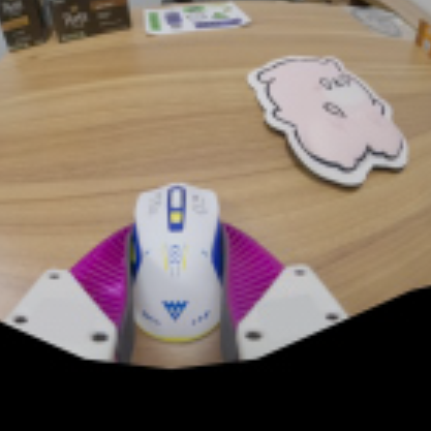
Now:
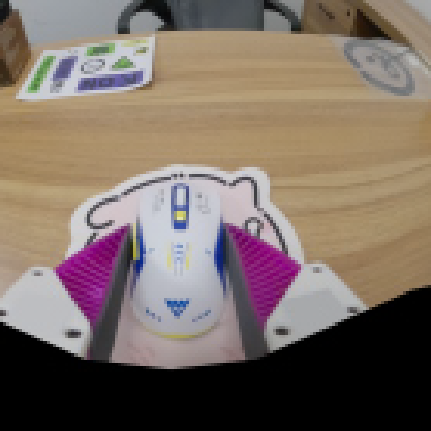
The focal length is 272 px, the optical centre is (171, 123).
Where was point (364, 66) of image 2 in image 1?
[365, 21]
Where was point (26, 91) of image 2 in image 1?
[150, 29]
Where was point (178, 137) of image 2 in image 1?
[282, 47]
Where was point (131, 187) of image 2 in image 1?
[273, 65]
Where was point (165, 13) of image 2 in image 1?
hidden
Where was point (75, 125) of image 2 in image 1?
[211, 43]
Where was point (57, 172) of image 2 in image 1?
[216, 64]
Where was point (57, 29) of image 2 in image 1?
hidden
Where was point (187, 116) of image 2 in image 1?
[280, 38]
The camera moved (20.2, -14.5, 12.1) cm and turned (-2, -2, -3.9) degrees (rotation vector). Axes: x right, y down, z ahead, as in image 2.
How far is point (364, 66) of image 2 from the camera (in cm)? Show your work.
Same point in image 1: (365, 21)
Lens distortion: too large to triangulate
Estimated depth ~ 36.8 cm
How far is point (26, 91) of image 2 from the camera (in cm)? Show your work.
Same point in image 1: (150, 29)
Lens distortion: too large to triangulate
Estimated depth ~ 35.8 cm
